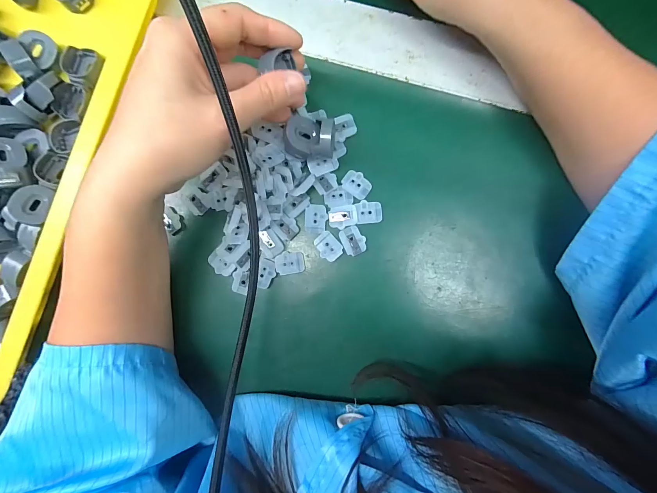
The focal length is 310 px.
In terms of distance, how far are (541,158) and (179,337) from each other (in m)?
0.303

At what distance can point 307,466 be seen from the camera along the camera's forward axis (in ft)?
0.601

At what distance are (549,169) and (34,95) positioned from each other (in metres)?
0.376

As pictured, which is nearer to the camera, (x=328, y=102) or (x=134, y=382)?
(x=134, y=382)

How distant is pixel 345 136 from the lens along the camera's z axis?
22.6 cm

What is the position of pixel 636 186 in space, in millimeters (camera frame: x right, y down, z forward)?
(174, -34, 172)

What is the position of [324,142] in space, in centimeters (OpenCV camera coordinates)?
(-0.3, -6.7, 19.6)

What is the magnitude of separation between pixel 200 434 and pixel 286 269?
0.122m

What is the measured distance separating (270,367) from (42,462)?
0.136m

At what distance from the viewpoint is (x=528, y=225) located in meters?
0.231

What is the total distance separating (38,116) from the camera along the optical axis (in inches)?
8.90

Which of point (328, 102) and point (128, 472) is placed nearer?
point (128, 472)

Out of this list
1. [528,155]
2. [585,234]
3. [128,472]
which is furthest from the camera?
[528,155]

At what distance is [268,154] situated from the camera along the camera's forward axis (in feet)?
0.717

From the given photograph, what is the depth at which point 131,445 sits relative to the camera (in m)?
0.172

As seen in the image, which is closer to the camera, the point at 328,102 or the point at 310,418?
the point at 310,418

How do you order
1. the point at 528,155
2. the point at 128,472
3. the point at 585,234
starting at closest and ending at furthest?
1. the point at 128,472
2. the point at 585,234
3. the point at 528,155

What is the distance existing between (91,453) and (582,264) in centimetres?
31.9

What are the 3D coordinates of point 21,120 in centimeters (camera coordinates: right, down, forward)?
(-22.5, -9.2, 22.4)

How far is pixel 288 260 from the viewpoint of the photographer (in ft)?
0.752

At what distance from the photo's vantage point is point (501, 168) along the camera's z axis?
0.773 ft

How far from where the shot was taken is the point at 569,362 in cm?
20.8

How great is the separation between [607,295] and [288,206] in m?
0.220
